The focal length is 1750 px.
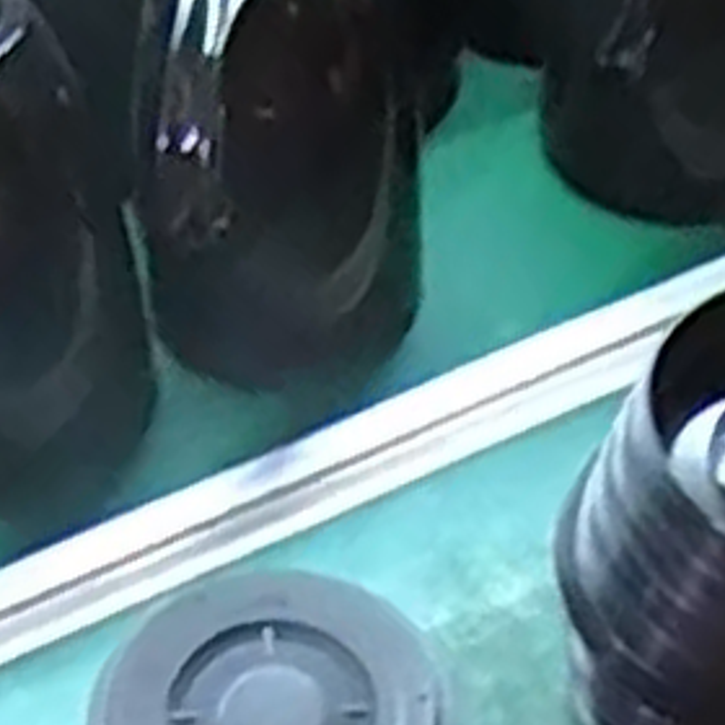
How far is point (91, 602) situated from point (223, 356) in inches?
5.27

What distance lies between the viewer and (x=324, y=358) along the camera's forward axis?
2.576 ft

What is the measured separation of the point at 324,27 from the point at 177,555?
22.5 centimetres

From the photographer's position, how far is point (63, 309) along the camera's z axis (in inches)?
28.74

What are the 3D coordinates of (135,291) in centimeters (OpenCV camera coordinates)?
(-9.6, -3.0, 74.2)

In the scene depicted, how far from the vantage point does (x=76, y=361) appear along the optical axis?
2.428 feet

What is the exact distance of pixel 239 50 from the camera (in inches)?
28.42

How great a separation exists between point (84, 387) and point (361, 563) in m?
0.14

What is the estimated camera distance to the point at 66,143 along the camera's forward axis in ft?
2.32

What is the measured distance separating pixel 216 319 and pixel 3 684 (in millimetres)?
187

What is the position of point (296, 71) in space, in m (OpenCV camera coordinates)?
(-0.028, -0.120, 0.734)

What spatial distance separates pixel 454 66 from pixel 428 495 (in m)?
0.29

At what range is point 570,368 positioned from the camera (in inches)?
30.39

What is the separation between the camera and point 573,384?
2.515ft

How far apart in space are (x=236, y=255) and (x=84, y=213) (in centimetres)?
6.9

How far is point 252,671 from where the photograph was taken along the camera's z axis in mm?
593

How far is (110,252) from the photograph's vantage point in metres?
0.73

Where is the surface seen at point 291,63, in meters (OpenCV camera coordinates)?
(-0.030, -0.122, 0.732)
